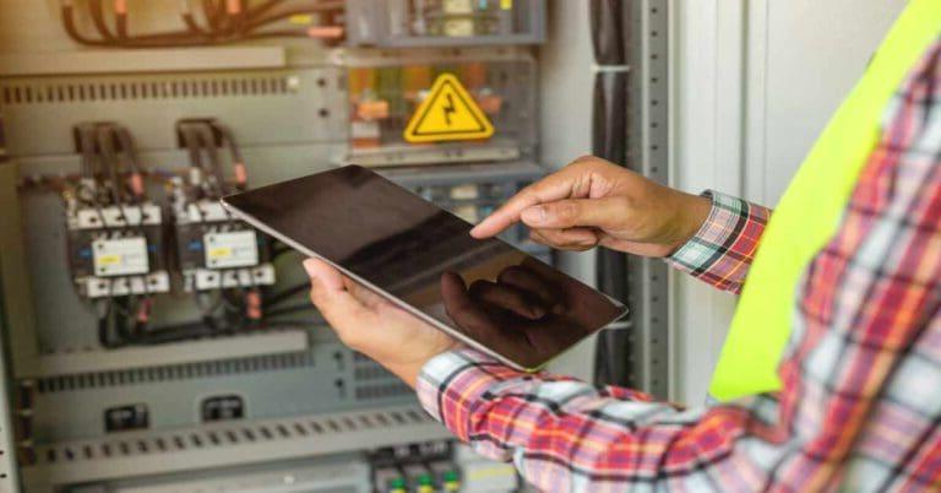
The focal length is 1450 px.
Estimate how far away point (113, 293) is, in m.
1.27
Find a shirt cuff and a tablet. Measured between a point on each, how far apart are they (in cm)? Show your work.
Shirt cuff: pixel (723, 243), depth: about 100.2 cm
Tablet: pixel (429, 265), depth: about 91.9 cm
Difference in the image plane: about 20.1 cm
Depth difference = 100.2 - 91.9 = 8.3 cm
Straight-line distance = sqrt(difference in the image plane^2 + depth difference^2) = sqrt(20.1^2 + 8.3^2) = 21.7 cm
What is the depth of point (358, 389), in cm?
138.9
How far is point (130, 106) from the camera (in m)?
1.31
